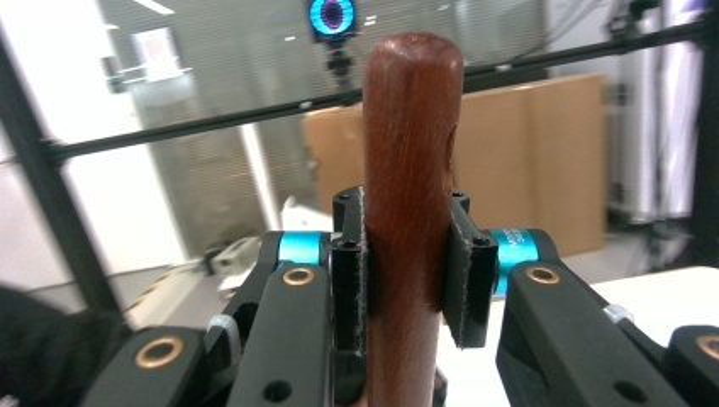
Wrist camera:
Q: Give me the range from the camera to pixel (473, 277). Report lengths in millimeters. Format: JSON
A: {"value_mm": 78}
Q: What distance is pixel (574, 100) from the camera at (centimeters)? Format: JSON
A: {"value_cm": 164.8}
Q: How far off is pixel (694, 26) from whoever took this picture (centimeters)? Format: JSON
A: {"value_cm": 100.7}
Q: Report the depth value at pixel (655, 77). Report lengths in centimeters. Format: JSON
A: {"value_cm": 106.5}
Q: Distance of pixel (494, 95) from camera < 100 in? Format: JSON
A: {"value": true}
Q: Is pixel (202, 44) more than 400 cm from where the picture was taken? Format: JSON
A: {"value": false}
